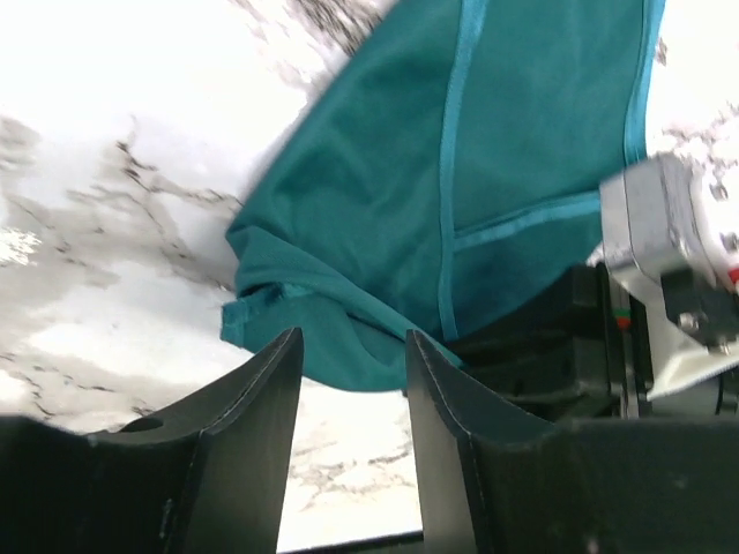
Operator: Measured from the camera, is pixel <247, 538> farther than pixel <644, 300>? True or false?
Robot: false
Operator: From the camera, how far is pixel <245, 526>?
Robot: 77 millimeters
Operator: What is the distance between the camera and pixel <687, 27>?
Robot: 303 millimeters
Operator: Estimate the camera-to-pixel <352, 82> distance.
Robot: 197 millimeters
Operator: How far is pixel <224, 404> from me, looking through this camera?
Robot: 85 millimeters
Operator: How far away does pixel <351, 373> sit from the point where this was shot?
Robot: 205 millimeters
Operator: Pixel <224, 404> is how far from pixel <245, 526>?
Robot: 21 millimeters
